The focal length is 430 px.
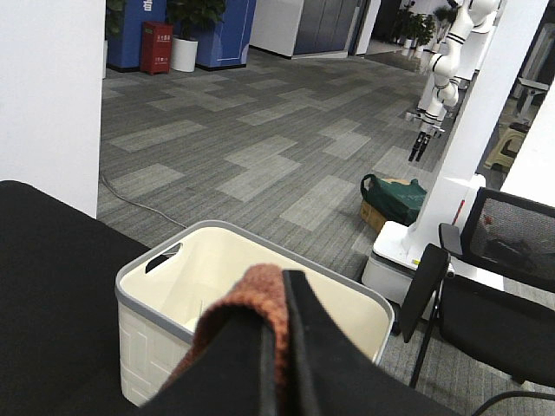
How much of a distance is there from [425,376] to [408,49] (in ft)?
22.488

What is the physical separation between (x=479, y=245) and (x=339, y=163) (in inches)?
86.01

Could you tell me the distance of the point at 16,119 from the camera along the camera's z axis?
1.134 meters

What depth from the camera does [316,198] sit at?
306.4 centimetres

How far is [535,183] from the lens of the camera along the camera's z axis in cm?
318.1

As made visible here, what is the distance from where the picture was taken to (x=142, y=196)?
8.587 feet

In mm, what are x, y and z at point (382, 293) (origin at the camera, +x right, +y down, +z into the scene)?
(551, 538, 2214)

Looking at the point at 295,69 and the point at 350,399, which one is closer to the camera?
the point at 350,399

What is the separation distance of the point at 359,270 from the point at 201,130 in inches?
81.50

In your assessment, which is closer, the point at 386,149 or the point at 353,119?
the point at 386,149

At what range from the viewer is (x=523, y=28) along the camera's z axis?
1.594 meters

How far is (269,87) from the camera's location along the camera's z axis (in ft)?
18.651

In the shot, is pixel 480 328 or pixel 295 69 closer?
pixel 480 328

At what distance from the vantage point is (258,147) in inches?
146.88

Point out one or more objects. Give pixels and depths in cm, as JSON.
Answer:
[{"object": "green bag", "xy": [395, 195], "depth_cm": 272.4}, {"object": "towel", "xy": [247, 303], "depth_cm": 9.4}, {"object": "cream bin", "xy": [148, 342], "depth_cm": 57.1}, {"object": "black office chair", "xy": [486, 295], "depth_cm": 162.5}]

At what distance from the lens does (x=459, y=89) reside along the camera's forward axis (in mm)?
2034

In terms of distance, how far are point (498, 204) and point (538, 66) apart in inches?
191.29

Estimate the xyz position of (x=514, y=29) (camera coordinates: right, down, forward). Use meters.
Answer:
(0.887, -0.592, 1.605)
